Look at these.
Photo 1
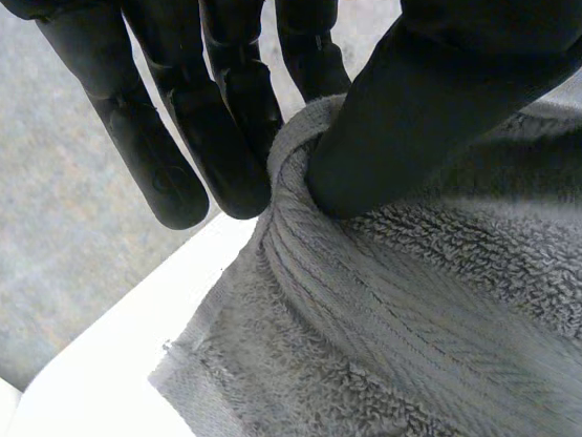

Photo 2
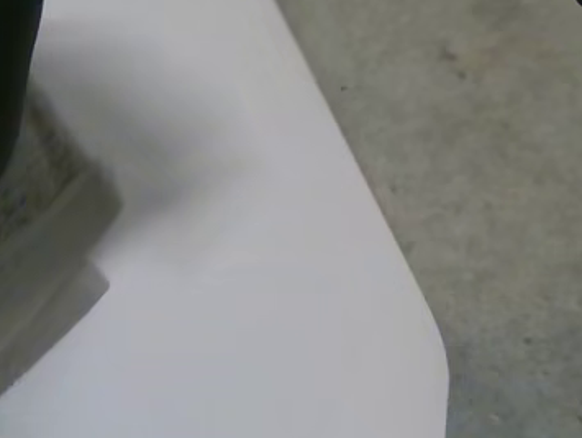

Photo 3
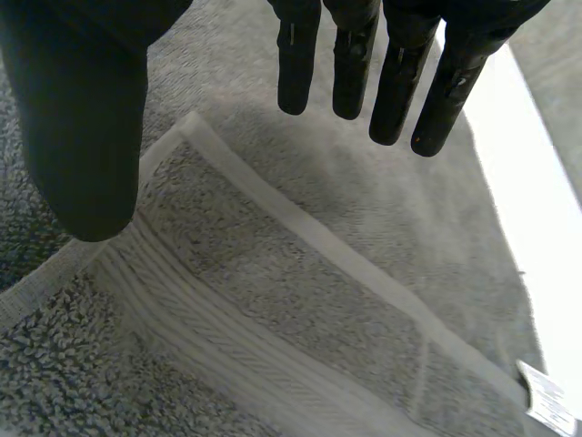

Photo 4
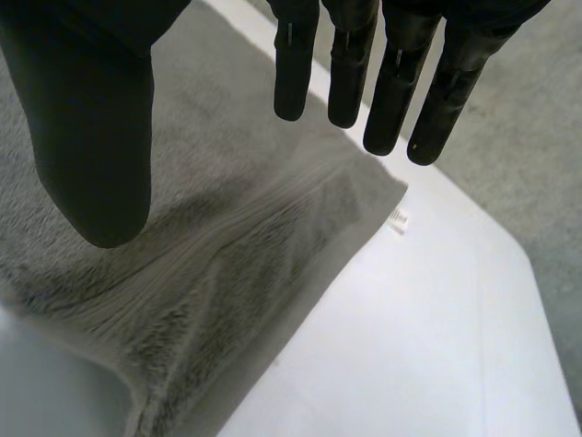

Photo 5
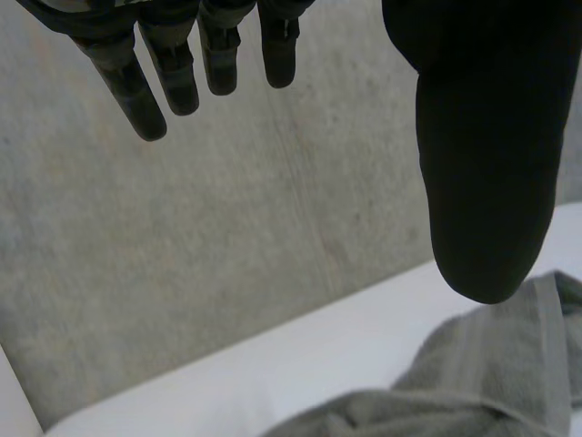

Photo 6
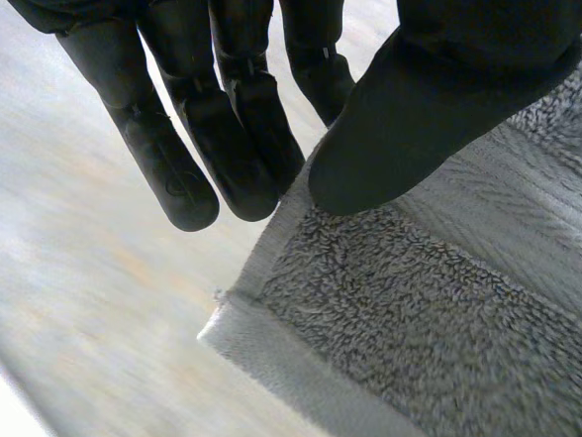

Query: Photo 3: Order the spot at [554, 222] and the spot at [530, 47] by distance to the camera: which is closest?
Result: the spot at [554, 222]
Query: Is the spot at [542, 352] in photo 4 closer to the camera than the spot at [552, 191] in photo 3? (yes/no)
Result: yes
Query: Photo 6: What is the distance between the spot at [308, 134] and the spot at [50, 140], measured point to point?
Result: 15.7 inches
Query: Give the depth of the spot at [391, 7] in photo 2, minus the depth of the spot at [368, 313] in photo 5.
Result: -6.0 inches
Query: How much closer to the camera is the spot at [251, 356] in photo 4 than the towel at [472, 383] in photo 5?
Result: 6.1 inches
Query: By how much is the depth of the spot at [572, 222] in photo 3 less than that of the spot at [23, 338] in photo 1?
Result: 4.7 inches
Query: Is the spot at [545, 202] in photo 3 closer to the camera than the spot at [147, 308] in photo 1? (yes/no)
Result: yes
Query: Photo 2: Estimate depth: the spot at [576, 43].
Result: 18.5 inches
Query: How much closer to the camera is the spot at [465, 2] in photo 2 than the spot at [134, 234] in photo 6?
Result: 3.4 inches
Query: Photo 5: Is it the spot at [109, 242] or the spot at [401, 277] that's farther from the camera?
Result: the spot at [401, 277]
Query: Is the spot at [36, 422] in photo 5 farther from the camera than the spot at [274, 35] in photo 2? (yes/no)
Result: yes
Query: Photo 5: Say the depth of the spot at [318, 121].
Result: 27.4 inches
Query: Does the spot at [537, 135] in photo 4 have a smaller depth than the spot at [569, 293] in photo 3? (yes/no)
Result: no
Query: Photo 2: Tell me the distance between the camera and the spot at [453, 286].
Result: 22.3 inches
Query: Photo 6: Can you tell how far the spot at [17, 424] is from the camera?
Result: 19.7 inches
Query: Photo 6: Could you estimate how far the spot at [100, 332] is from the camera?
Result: 21.3 inches
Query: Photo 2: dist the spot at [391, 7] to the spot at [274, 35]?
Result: 3.8 inches
